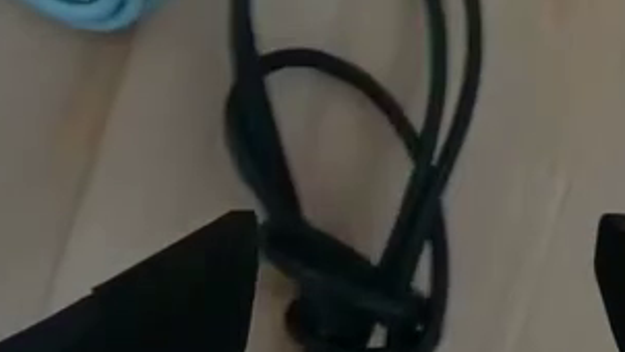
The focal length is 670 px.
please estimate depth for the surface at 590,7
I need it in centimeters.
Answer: 21.7
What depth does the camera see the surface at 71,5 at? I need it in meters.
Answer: 0.161
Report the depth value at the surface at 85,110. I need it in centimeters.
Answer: 17.5
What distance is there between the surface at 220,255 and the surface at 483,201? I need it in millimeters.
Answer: 146
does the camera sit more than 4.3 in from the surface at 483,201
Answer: yes
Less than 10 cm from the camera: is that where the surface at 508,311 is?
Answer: no
